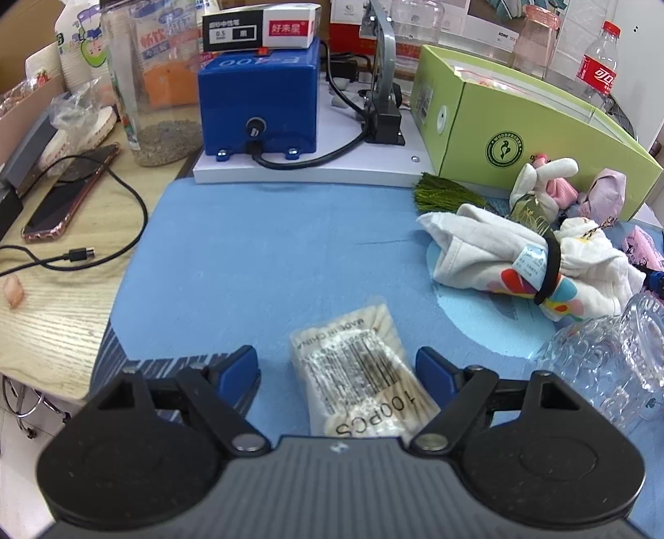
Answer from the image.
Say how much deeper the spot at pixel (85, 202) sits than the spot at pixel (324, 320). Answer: About 6.9 cm.
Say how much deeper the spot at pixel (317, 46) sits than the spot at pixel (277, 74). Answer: About 4.8 cm.
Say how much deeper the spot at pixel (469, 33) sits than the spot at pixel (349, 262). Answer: About 15.2 cm.
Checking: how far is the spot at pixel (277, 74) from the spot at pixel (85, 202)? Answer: About 23.5 cm.
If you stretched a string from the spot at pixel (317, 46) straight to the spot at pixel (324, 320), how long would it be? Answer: About 26.0 cm.
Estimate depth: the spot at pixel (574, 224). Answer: About 17.9 cm.
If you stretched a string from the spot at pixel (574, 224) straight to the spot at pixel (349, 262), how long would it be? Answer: About 17.4 cm.
